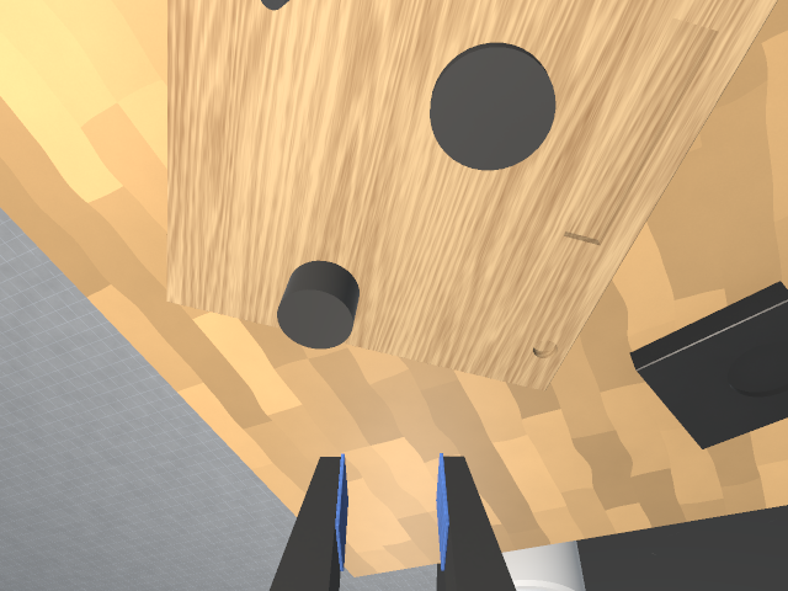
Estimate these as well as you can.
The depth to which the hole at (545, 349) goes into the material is 0.005 m.
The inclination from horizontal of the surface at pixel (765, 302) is 89 degrees.
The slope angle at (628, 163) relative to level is 0 degrees.
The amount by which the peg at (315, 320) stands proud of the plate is 0.022 m.
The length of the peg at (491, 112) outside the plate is 0.006 m.
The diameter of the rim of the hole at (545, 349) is 0.012 m.
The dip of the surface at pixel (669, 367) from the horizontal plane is 0 degrees.
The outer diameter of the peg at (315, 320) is 0.034 m.
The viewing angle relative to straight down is 37 degrees.
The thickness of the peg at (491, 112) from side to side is 0.045 m.
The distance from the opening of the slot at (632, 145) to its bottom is 0.005 m.
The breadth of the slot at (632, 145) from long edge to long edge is 0.017 m.
